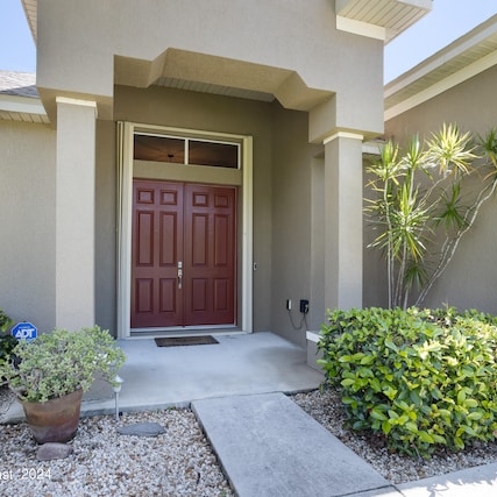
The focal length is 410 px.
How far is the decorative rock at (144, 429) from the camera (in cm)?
311.5
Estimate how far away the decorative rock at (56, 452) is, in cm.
272.1
